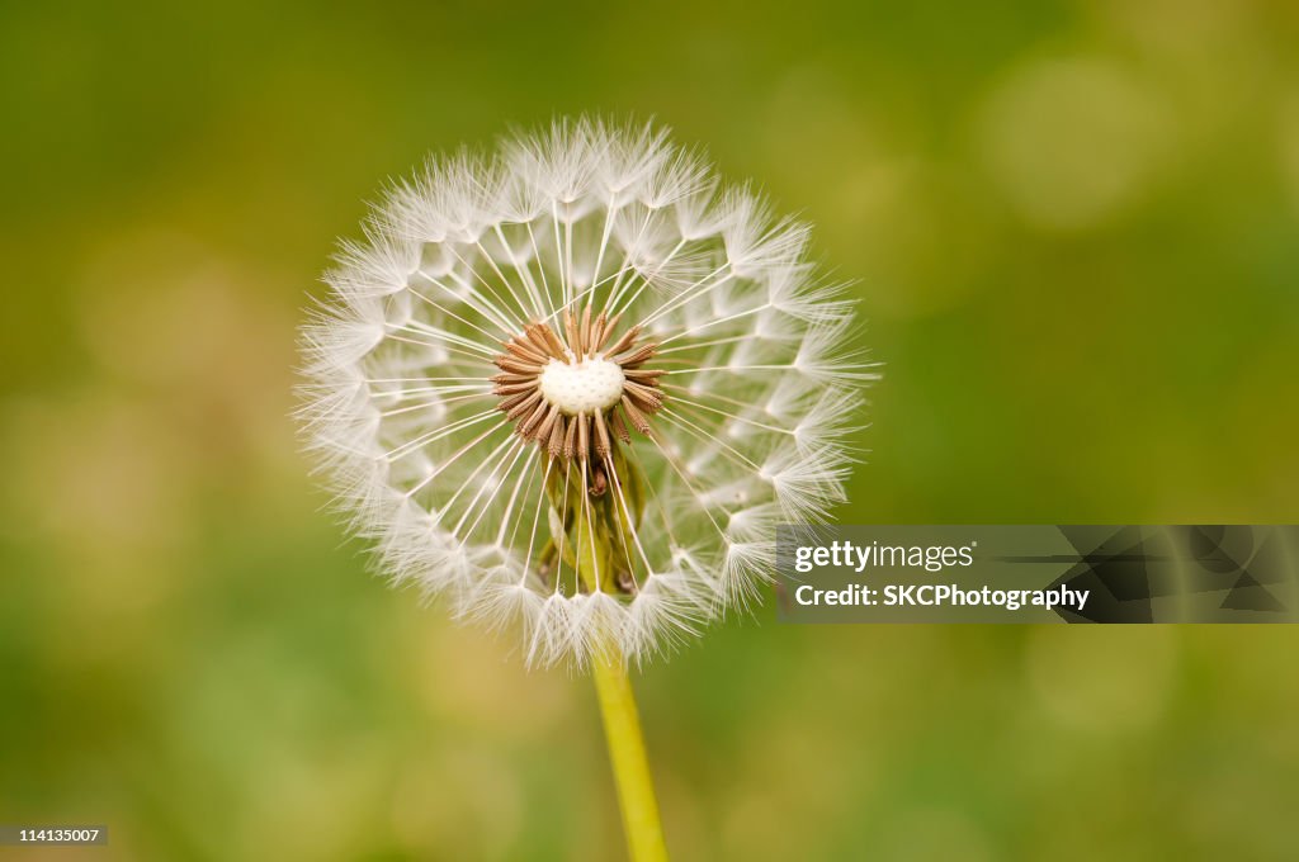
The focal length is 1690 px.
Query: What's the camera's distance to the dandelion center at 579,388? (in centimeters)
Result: Around 12.5 centimeters
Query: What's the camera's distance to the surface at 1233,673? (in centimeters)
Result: Around 18.7 centimeters
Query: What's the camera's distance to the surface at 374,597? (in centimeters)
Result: Around 18.8 centimeters
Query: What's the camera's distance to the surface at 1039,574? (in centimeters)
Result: Around 16.9 centimeters
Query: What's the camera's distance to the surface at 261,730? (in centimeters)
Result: Around 18.3 centimeters
